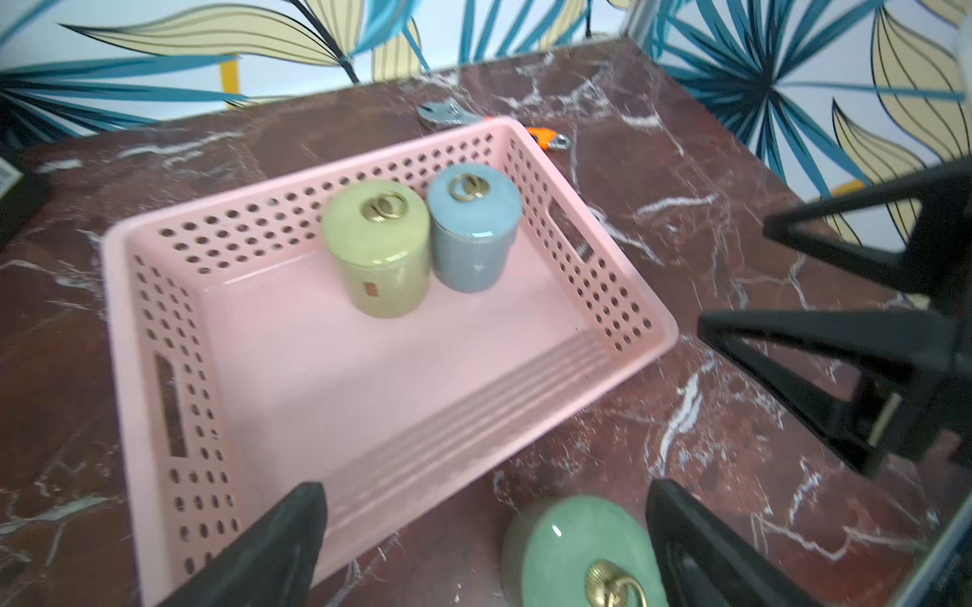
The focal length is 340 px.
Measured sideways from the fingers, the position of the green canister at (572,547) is 4.6 cm right.
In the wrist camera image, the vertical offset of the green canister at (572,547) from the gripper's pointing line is 10.3 cm down.
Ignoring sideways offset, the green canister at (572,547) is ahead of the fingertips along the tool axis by 4.4 cm.
